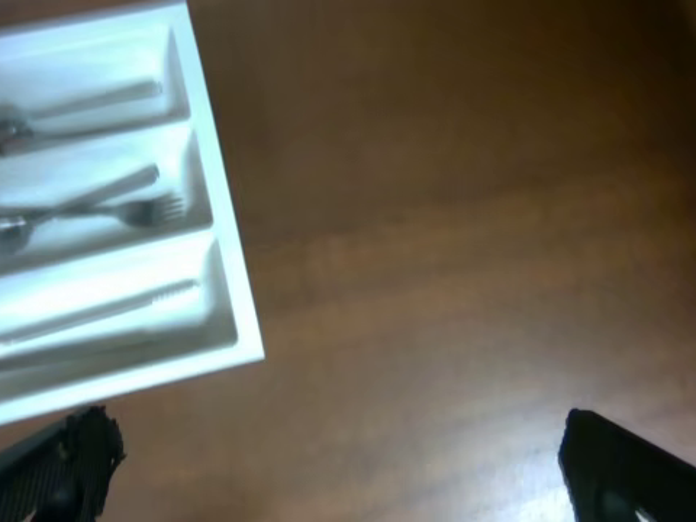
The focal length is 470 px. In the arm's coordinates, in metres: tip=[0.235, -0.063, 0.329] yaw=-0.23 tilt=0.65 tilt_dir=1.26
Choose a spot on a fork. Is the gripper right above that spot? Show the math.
Fork: at (152, 212)
Spot straight below the gripper: (310, 380)
Offset right in the picture ≈ -0.152 m
Offset up in the picture ≈ 0.152 m
Picture right, in the arm's axes = (cos(yaw), sin(yaw)) = (cos(-0.23), sin(-0.23)) = (0.974, -0.228)
Picture up, in the arm's axes = (-sin(yaw), cos(yaw)) = (0.228, 0.974)
Move = offset right · picture right + offset up · picture up = -0.152 · (0.974, -0.228) + 0.152 · (0.228, 0.974) = (-0.113, 0.183) m
Target = tip + move = (0.235, -0.063) + (-0.113, 0.183) = (0.122, 0.120) m
Distance to move = √((-0.113)² + 0.183²) = 0.215 m
Lined up (within 0.02 m)? 0.215 ≥ 0.02, so no
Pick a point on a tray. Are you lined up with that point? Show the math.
Tray: at (94, 261)
Spot straight below the gripper: (310, 380)
Offset right in the picture ≈ -0.180 m
Offset up in the picture ≈ 0.095 m
Picture right, in the arm's axes = (cos(yaw), sin(yaw)) = (cos(-0.23), sin(-0.23)) = (0.974, -0.228)
Picture up, in the arm's axes = (-sin(yaw), cos(yaw)) = (0.228, 0.974)
Move = offset right · picture right + offset up · picture up = -0.180 · (0.974, -0.228) + 0.095 · (0.228, 0.974) = (-0.154, 0.134) m
Target = tip + move = (0.235, -0.063) + (-0.154, 0.134) = (0.081, 0.071) m
Distance to move = √((-0.154)² + 0.134²) = 0.204 m
Lined up (within 0.02 m)? 0.204 ≥ 0.02, so no
